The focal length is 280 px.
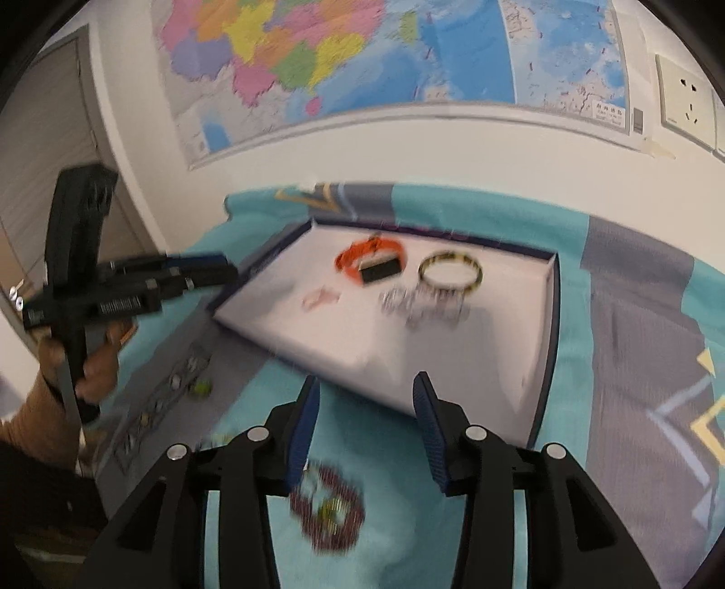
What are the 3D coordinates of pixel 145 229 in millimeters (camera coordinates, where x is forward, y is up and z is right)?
(1038, 425, -1109)

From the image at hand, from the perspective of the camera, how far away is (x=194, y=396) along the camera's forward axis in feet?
0.698

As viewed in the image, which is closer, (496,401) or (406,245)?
(496,401)

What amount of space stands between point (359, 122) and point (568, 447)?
1.356 feet

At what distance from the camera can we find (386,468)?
147 mm

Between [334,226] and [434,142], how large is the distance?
16.6 centimetres

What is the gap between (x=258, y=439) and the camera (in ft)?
0.238

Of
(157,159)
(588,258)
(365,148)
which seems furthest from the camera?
(157,159)

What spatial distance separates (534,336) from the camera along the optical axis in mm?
188

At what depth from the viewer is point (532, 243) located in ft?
0.902

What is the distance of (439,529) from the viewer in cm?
11.3

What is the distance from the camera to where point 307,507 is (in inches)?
5.34

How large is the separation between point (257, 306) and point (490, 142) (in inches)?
12.62

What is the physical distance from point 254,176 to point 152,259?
15.24 inches

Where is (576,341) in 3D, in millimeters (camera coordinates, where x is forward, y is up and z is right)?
(173, -22, 169)

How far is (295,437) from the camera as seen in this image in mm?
79

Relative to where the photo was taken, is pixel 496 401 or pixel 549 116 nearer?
pixel 496 401
